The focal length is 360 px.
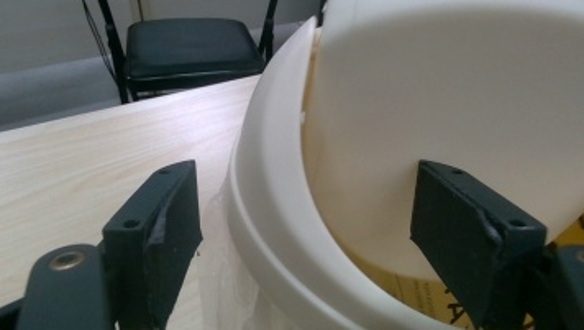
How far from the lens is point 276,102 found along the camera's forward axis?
0.325 feet

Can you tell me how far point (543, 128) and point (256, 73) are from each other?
3.185 feet

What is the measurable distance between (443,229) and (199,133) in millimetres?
305

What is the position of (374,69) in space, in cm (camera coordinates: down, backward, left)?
(-2.6, -9.9, -2.3)

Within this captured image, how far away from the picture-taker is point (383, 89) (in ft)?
0.34

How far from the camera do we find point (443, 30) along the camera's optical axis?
94 mm

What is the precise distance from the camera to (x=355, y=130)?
0.355 feet

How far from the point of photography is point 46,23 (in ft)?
3.77

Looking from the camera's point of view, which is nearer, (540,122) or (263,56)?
(540,122)

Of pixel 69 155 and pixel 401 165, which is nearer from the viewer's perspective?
pixel 401 165

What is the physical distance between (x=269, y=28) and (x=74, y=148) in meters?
0.82

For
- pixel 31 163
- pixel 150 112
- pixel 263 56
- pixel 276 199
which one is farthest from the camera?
pixel 263 56

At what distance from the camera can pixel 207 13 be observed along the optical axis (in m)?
1.43

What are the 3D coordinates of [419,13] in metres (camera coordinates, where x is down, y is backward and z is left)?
(-0.039, -0.092, -0.032)

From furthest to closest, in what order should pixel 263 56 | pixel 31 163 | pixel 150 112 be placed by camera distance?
pixel 263 56, pixel 150 112, pixel 31 163

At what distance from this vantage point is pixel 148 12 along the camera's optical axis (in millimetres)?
1318

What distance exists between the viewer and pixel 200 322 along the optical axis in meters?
0.22

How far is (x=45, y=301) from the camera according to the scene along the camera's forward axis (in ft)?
0.17

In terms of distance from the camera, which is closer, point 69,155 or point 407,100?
point 407,100

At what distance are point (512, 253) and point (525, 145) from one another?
54mm

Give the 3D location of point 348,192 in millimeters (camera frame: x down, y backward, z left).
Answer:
(9, -120, -19)

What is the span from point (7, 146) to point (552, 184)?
1.318 feet

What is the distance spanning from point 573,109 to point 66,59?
1505mm
